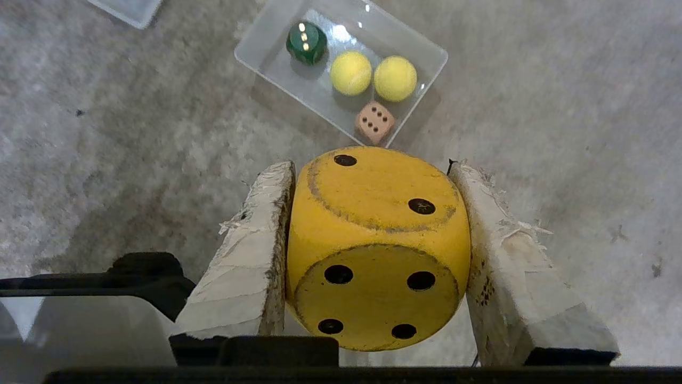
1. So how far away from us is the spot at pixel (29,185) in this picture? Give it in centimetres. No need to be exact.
About 60 centimetres.
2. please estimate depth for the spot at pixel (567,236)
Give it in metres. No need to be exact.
About 0.55 metres.
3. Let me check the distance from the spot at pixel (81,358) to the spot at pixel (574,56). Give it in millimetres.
About 765 millimetres.
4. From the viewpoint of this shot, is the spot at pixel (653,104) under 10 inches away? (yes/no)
No.
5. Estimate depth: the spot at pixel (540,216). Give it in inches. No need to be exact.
About 22 inches.
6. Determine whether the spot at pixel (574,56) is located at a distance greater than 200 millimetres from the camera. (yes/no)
Yes.
